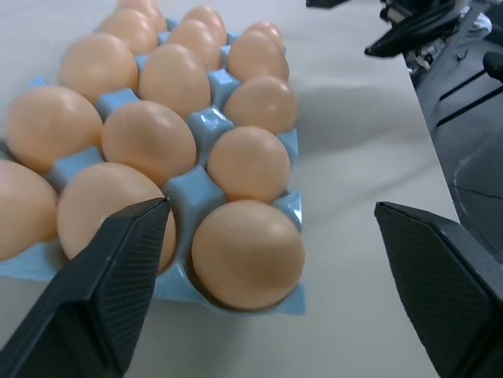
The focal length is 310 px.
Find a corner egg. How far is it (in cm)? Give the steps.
Location: (247, 254)
Endpoints: (208, 214), (288, 294)
Span in pixels = sqrt((288 - 208)**2 + (294 - 214)**2) = 113 px
Actual span ~ 4.2 cm
Distance from the camera = focal length * actual span / span in pixels = 310 * 4.2 / 113 = 11.5 cm
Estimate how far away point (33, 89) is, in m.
0.142
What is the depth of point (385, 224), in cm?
9.7
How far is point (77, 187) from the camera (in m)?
0.113
